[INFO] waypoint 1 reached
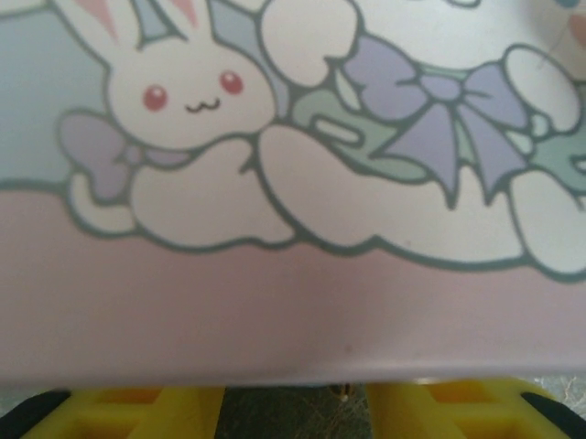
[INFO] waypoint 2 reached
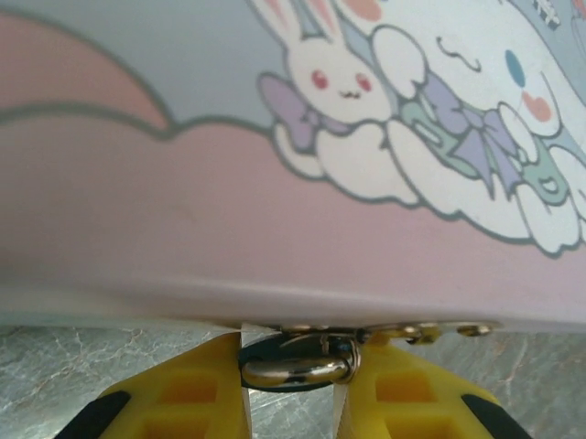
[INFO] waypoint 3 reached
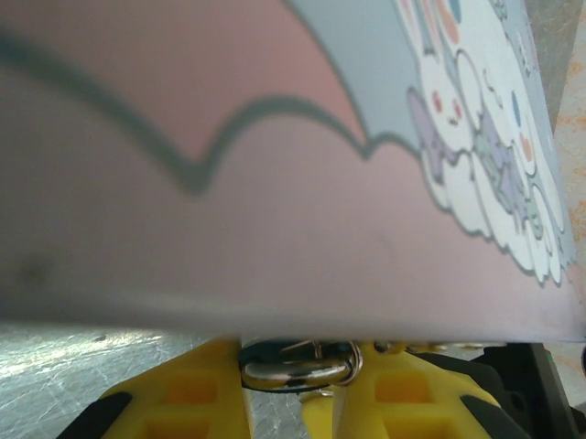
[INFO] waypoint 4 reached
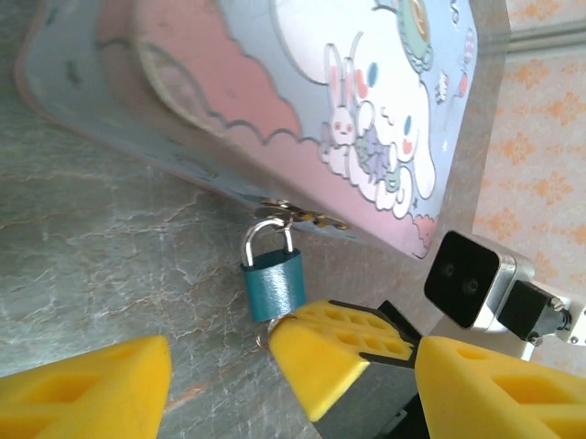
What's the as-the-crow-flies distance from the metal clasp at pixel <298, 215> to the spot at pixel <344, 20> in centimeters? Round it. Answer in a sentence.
distance from the metal clasp at pixel <298, 215> to the spot at pixel <344, 20> is roughly 6 cm
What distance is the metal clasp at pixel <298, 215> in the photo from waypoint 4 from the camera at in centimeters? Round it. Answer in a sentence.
The picture puts the metal clasp at pixel <298, 215> in the photo from waypoint 4 at a depth of 13 cm.
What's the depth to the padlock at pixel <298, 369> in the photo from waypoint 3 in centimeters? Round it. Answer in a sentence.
The camera is separated from the padlock at pixel <298, 369> in the photo from waypoint 3 by 6 cm.
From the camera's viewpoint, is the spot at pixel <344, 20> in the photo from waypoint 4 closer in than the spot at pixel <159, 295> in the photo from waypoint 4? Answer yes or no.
Yes
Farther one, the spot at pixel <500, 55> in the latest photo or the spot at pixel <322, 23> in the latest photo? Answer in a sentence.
Of the spot at pixel <500, 55> in the latest photo and the spot at pixel <322, 23> in the latest photo, the camera is farther from the spot at pixel <500, 55> in the latest photo.
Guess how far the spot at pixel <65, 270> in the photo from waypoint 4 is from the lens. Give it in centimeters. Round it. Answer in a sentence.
In camera coordinates, the spot at pixel <65, 270> in the photo from waypoint 4 has a depth of 12 cm.
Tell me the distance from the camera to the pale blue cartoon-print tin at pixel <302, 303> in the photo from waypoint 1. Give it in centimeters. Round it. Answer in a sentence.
From the lens, the pale blue cartoon-print tin at pixel <302, 303> in the photo from waypoint 1 is about 5 cm away.
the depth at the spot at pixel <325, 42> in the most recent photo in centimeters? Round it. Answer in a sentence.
Looking through the camera, the spot at pixel <325, 42> in the most recent photo is about 9 cm away.
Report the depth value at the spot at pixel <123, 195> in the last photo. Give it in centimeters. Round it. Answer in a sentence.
Looking through the camera, the spot at pixel <123, 195> in the last photo is about 13 cm away.
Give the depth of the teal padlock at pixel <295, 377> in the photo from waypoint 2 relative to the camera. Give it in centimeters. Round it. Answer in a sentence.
By my estimate, the teal padlock at pixel <295, 377> in the photo from waypoint 2 is 6 cm from the camera.
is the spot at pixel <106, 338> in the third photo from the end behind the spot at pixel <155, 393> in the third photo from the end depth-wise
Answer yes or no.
Yes
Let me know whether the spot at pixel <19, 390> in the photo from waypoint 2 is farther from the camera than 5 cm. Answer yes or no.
Yes
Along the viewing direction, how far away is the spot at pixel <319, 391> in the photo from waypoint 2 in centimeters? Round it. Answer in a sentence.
The distance from the camera to the spot at pixel <319, 391> in the photo from waypoint 2 is 16 cm.
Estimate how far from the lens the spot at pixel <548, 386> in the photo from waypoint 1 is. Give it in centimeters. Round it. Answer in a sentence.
From the lens, the spot at pixel <548, 386> in the photo from waypoint 1 is about 11 cm away.
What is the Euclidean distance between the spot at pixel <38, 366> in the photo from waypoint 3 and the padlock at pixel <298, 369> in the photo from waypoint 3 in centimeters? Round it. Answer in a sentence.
Going straight from the spot at pixel <38, 366> in the photo from waypoint 3 to the padlock at pixel <298, 369> in the photo from waypoint 3 covers 10 cm.
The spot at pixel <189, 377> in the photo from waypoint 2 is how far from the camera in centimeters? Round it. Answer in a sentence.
From where the picture was taken, the spot at pixel <189, 377> in the photo from waypoint 2 is about 7 cm away.
